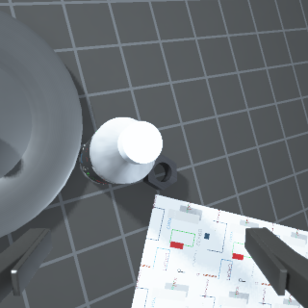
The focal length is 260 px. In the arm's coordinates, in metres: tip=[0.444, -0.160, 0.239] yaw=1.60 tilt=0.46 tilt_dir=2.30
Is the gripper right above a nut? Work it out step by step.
Nut: pixel (167, 175)
Where the gripper would land: (86, 205)
Offset right in the picture ≈ 0.101 m
Offset up in the picture ≈ 0.035 m
Picture right, in the arm's axes = (cos(yaw), sin(yaw)) = (cos(1.60), sin(1.60)) = (-0.029, 1.000)
Picture up, in the arm's axes = (-sin(yaw), cos(yaw)) = (-1.000, -0.029)
Move = offset right × picture right + offset up × picture up = 0.101 × (-0.029, 1.000) + 0.035 × (-1.000, -0.029) = (-0.038, 0.100) m
Goal = tip + move = (0.444, -0.160) + (-0.038, 0.100) = (0.406, -0.060) m
Length of the move = √((-0.038)² + 0.100²) = 0.107 m
Lined up (within 0.02 m)? 0.107 ≥ 0.02, so no
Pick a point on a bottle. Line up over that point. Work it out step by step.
Bottle: pixel (110, 156)
Where the gripper would land: (86, 205)
Offset right in the picture ≈ 0.001 m
Offset up in the picture ≈ 0.046 m
Picture right, in the arm's axes = (cos(yaw), sin(yaw)) = (cos(1.60), sin(1.60)) = (-0.029, 1.000)
Picture up, in the arm's axes = (-sin(yaw), cos(yaw)) = (-1.000, -0.029)
Move = offset right × picture right + offset up × picture up = 0.001 × (-0.029, 1.000) + 0.046 × (-1.000, -0.029) = (-0.046, 0.000) m
Goal = tip + move = (0.444, -0.160) + (-0.046, 0.000) = (0.398, -0.160) m
Length of the move = √((-0.046)² + 0.000²) = 0.046 m
Lined up to begin with (within 0.02 m)? 0.046 ≥ 0.02, so no
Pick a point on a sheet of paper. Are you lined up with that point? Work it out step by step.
Sheet of paper: pixel (213, 299)
Where the gripper would land: (86, 205)
Offset right in the picture ≈ 0.169 m
Offset up in the picture ≈ -0.131 m
Picture right, in the arm's axes = (cos(yaw), sin(yaw)) = (cos(1.60), sin(1.60)) = (-0.029, 1.000)
Picture up, in the arm's axes = (-sin(yaw), cos(yaw)) = (-1.000, -0.029)
Move = offset right × picture right + offset up × picture up = 0.169 × (-0.029, 1.000) + (-0.131) × (-1.000, -0.029) = (0.126, 0.173) m
Goal = tip + move = (0.444, -0.160) + (0.126, 0.173) = (0.570, 0.013) m
Length of the move = √(0.126² + 0.173²) = 0.214 m
Lined up (within 0.02 m)? 0.214 ≥ 0.02, so no
